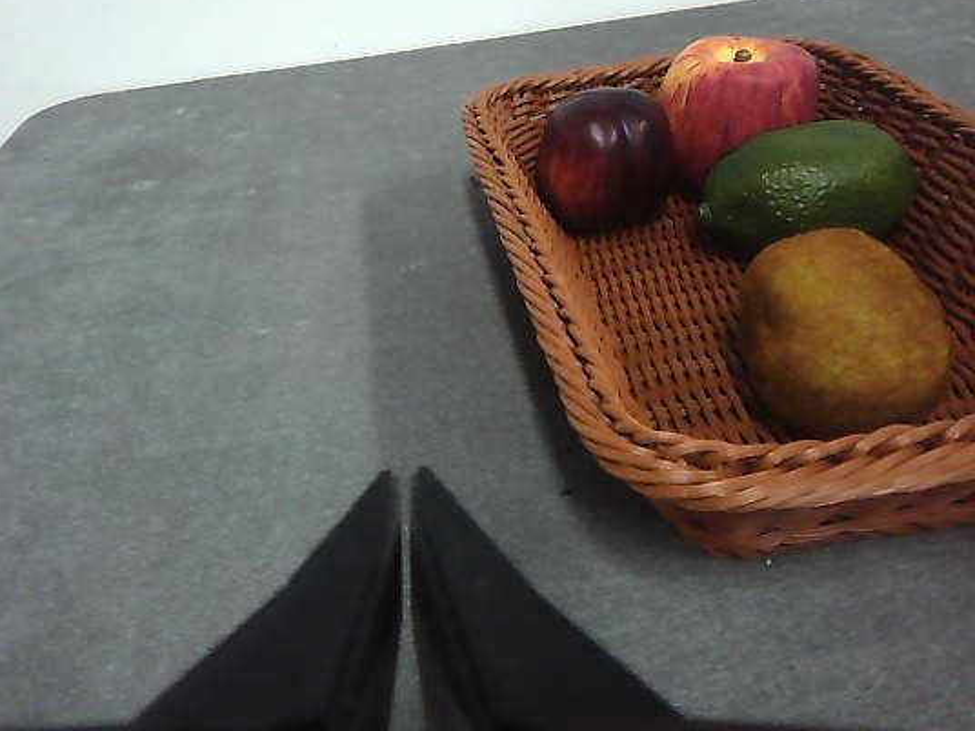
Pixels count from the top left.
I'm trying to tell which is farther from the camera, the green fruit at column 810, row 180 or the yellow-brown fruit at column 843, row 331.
The green fruit.

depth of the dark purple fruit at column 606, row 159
35.5 cm.

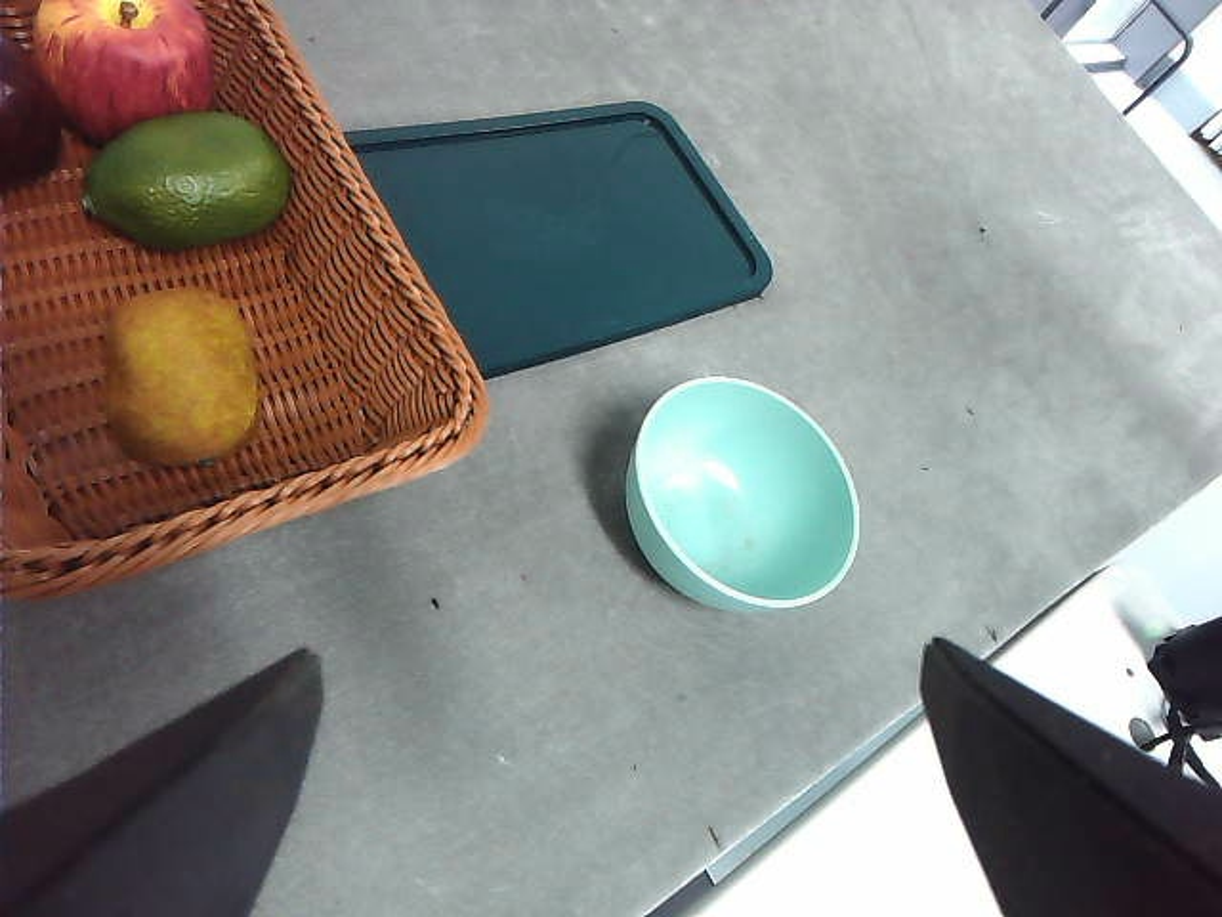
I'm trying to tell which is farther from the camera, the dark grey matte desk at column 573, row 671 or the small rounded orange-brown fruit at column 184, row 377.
The dark grey matte desk.

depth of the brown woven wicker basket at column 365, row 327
39.0 cm.

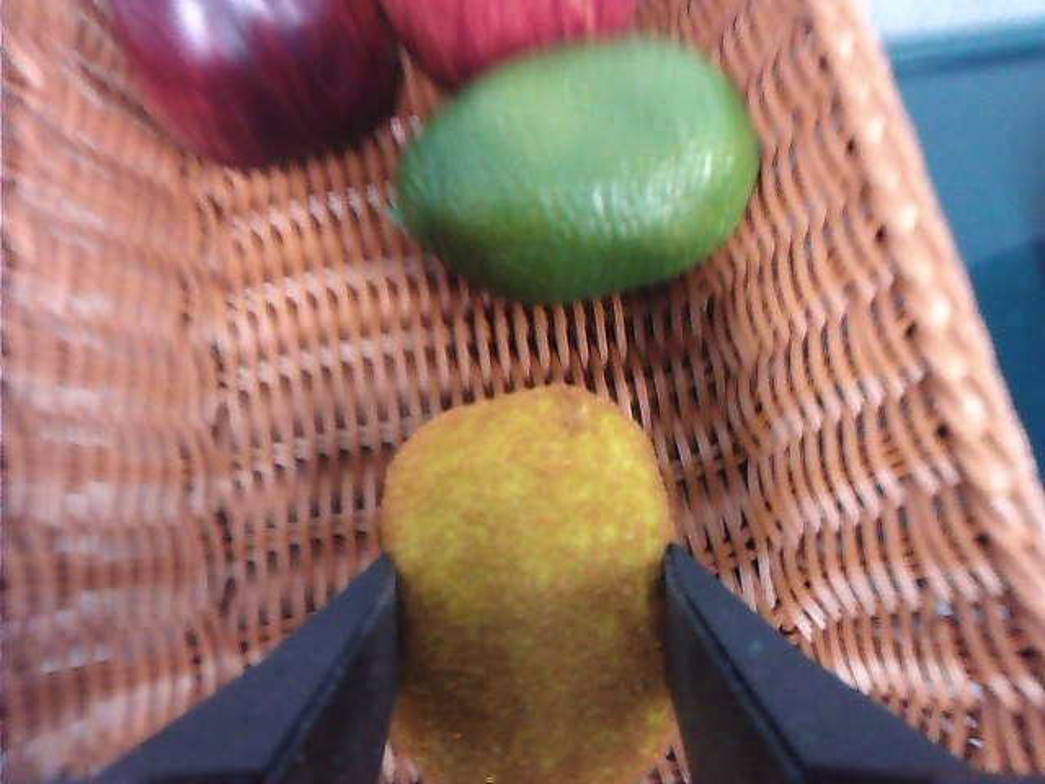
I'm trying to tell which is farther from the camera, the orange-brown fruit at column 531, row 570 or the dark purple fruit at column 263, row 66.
The dark purple fruit.

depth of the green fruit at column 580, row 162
15.3 cm.

